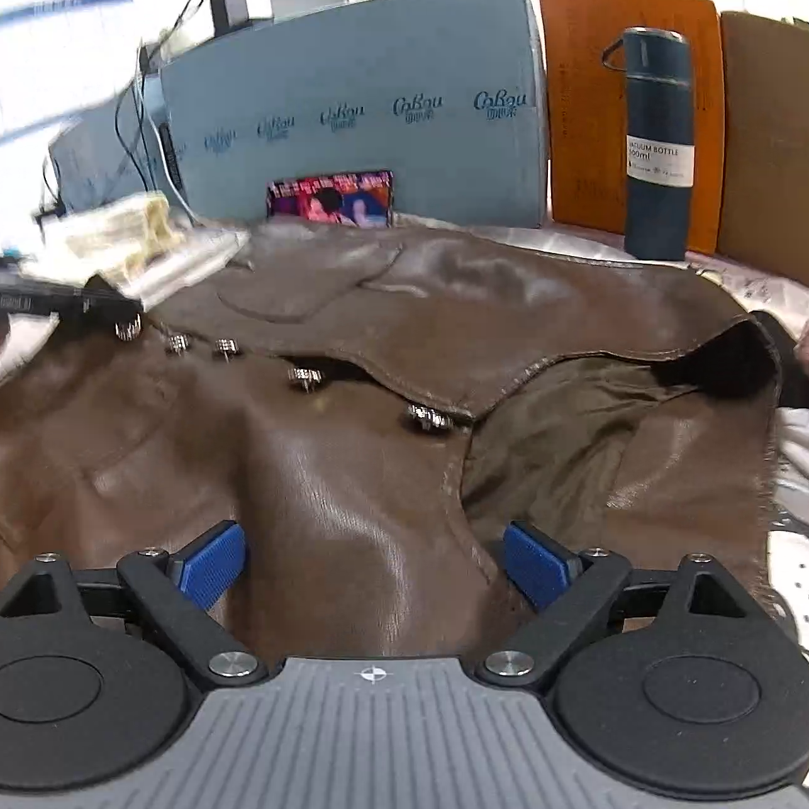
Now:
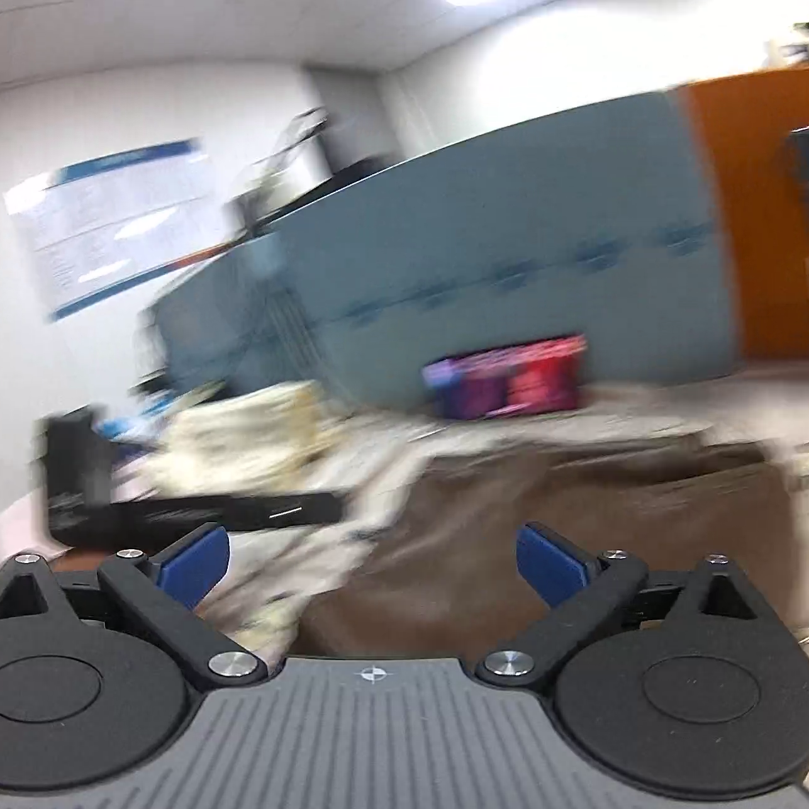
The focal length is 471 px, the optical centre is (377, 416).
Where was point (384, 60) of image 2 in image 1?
out of view
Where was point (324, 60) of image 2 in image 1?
out of view
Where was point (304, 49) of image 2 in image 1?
out of view
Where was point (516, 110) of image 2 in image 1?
hidden
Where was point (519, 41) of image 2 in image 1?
out of view
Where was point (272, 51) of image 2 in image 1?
out of view
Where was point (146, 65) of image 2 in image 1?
out of view
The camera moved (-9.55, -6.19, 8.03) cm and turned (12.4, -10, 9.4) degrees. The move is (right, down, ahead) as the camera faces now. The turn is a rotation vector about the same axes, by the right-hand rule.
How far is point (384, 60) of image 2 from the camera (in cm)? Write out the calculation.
Same point in image 1: out of view, so can't triangulate
Depth by eye ≈ 350.8 cm
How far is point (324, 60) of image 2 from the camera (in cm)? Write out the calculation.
Same point in image 1: out of view, so can't triangulate
Depth by eye ≈ 337.9 cm
